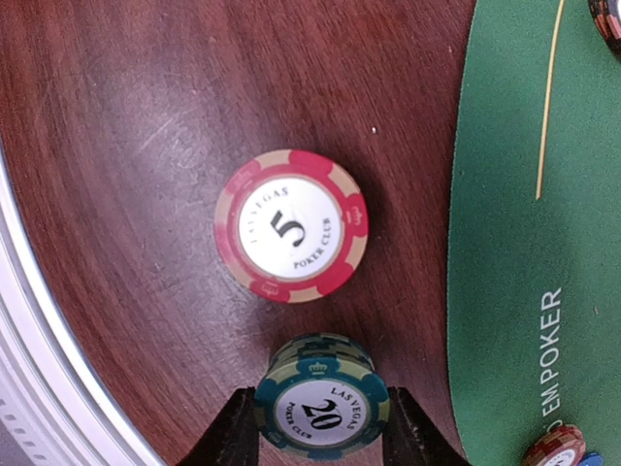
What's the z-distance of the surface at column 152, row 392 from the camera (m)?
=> 0.118 metres
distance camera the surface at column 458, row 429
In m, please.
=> 0.117 metres
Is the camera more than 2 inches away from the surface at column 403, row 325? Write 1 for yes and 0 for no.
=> 1
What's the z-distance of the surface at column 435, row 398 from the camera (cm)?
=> 11.6 centimetres
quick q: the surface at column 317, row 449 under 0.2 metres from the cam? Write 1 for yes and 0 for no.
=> 1
